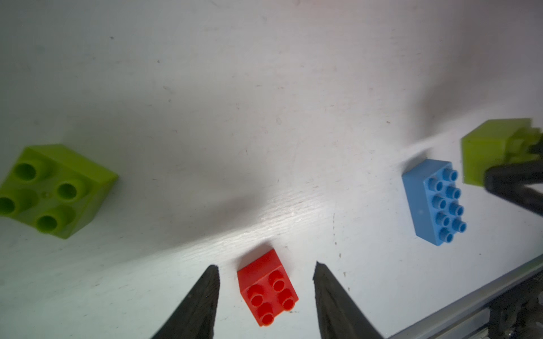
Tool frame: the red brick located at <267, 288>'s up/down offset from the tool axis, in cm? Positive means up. -3.8
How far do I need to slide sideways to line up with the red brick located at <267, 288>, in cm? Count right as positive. -0.1
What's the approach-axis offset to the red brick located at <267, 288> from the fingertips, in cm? 1.7
